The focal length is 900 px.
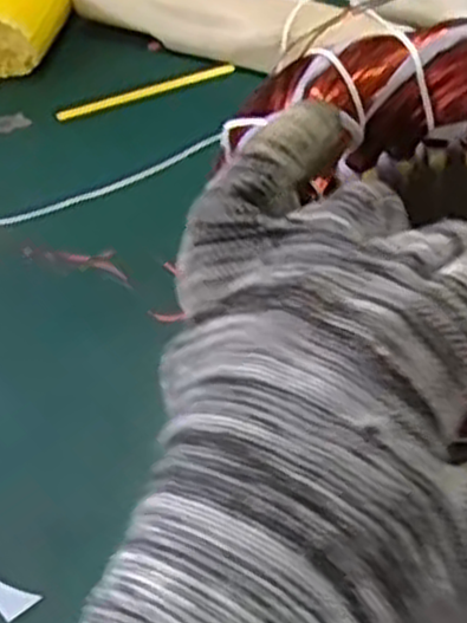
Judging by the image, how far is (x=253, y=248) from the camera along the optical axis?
210mm

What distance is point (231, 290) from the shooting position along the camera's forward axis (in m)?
0.204

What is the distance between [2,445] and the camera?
0.428m

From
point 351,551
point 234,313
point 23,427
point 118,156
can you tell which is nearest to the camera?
point 351,551

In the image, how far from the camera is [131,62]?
0.582 metres

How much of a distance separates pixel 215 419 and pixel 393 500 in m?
0.040

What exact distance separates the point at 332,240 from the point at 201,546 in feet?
0.239

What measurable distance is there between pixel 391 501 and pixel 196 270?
0.076 metres

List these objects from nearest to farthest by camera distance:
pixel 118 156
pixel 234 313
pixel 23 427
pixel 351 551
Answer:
pixel 351 551 < pixel 234 313 < pixel 23 427 < pixel 118 156

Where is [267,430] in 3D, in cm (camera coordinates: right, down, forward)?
(0.7, 2.3, 17.3)

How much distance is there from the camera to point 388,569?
0.545ft

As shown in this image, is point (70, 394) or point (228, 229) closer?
point (228, 229)

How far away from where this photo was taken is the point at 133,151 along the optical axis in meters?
0.531

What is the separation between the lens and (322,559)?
0.537 feet

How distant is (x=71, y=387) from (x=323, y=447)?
296mm

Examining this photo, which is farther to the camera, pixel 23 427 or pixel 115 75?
pixel 115 75

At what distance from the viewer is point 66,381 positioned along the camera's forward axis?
0.450 meters

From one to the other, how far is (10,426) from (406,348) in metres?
0.303

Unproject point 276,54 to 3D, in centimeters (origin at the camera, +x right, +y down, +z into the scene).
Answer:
(2.6, -14.6, 54.5)

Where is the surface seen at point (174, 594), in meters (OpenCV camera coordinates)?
(-0.011, 0.054, 0.168)

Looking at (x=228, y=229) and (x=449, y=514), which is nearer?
(x=449, y=514)

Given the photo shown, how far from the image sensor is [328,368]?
17.2 centimetres

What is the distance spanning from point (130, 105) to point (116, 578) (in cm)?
41.7
